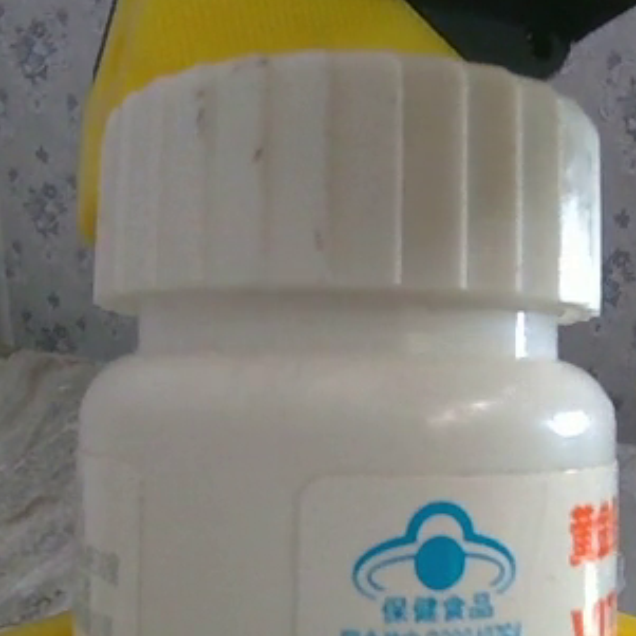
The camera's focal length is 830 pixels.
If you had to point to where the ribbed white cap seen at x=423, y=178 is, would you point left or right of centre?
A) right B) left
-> A)
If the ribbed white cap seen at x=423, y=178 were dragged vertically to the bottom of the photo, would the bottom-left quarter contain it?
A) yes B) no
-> B)
